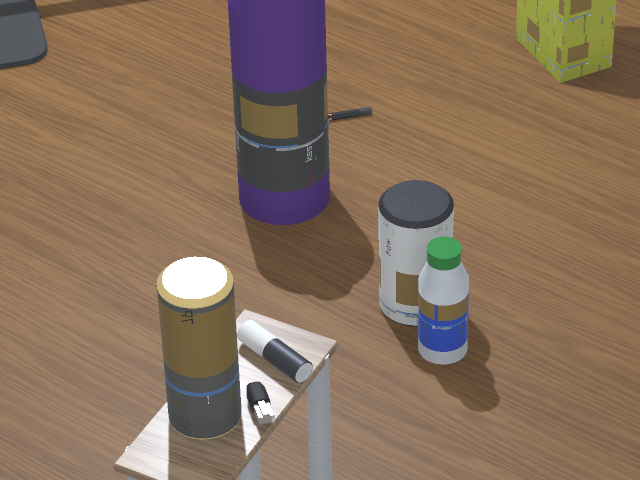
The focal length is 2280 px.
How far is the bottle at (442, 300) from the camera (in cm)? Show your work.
True span ≈ 4.3 cm
Endpoints: (418, 300), (468, 300)
Span in the image = 468 - 418 = 50 px
Distance = focal length × true span / span in the image = 2280 × 4.3 / 50 = 196.1 cm
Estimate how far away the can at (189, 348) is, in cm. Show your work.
True span ≈ 5.2 cm
Endpoints: (163, 350), (237, 345)
Span in the image = √((237 - 163)² + (350 - 345)²) = 74 px
Distance = focal length × true span / span in the image = 2280 × 5.2 / 74 = 160.2 cm
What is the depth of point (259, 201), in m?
2.156
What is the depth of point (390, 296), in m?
2.035
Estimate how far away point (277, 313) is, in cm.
206.9
